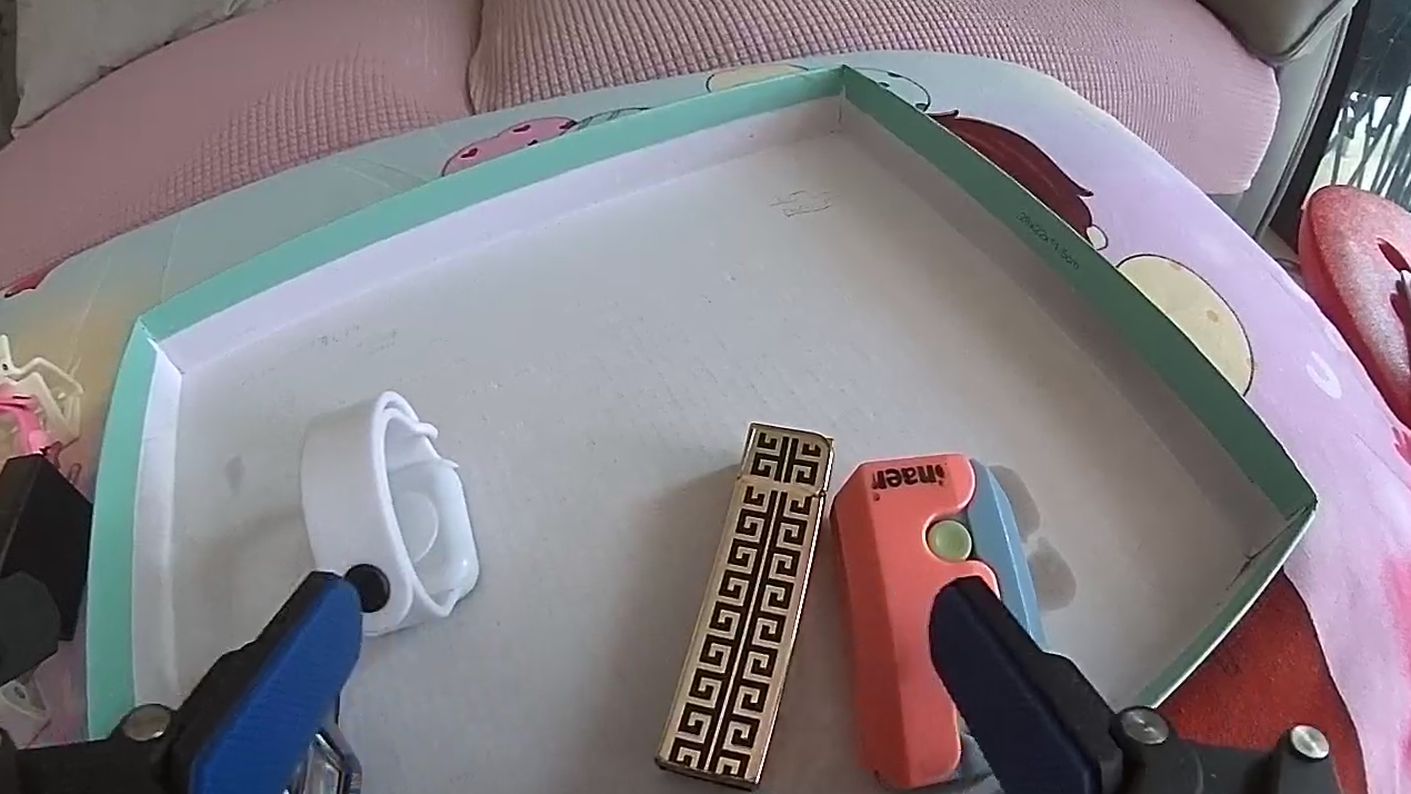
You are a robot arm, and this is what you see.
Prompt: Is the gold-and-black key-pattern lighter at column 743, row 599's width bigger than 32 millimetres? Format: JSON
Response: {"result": false}

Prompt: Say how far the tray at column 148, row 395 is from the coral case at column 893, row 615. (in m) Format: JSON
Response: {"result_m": 0.232}

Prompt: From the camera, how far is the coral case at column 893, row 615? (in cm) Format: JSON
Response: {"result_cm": 11.9}

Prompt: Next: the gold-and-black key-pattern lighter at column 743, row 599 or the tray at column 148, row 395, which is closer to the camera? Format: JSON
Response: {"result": "gold-and-black key-pattern lighter"}

